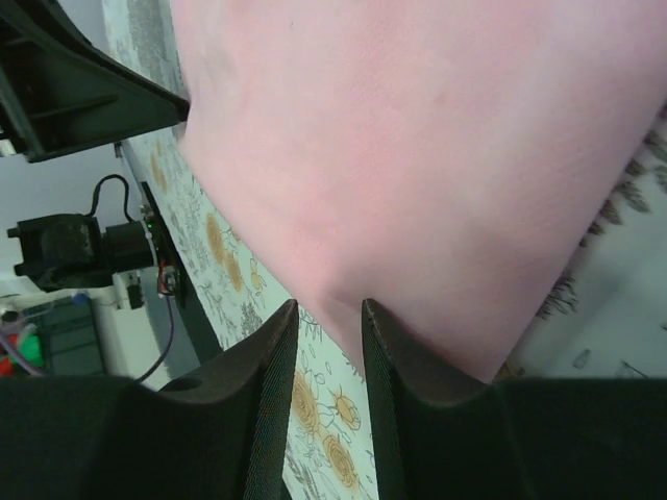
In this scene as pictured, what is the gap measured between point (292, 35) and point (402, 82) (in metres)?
0.062

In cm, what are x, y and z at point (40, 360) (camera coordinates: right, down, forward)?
(-172.2, 62.3, 237.2)

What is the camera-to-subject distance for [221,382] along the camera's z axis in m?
0.074

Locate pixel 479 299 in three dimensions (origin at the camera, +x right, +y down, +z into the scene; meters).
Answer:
(0.037, 0.011, 0.104)

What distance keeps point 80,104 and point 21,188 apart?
590 mm

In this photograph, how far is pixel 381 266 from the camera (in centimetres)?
13.6

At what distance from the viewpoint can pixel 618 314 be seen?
0.264ft

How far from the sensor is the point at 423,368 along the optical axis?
8.4cm

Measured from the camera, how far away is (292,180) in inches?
6.82

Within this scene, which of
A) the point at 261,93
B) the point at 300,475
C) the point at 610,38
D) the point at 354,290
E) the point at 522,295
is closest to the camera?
the point at 610,38

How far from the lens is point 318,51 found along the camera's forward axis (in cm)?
13.8

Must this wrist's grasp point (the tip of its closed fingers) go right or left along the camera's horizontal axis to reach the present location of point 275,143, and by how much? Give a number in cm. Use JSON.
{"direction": "left", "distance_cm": 2.4}

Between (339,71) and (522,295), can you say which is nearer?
(522,295)

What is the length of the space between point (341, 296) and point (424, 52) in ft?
0.300

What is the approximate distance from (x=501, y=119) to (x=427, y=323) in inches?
2.42

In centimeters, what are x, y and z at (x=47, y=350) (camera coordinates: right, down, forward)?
(-171.2, 57.3, 241.9)

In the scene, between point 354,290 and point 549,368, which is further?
point 354,290

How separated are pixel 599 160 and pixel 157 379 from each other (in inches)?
102.86

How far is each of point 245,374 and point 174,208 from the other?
38.4 centimetres

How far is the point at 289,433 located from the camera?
269mm

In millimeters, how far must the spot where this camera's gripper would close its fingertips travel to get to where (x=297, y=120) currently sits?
74

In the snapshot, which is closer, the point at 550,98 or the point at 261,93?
the point at 550,98

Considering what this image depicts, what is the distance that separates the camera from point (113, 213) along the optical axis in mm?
786

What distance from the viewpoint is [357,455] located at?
0.191 m

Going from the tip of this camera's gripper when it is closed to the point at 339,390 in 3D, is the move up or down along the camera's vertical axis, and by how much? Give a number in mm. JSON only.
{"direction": "down", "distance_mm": 45}

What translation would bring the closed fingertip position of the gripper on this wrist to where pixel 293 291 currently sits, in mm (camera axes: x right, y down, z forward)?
(-18, -2, 48)

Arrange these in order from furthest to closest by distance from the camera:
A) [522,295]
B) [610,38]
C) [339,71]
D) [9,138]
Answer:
[9,138] > [339,71] > [522,295] > [610,38]
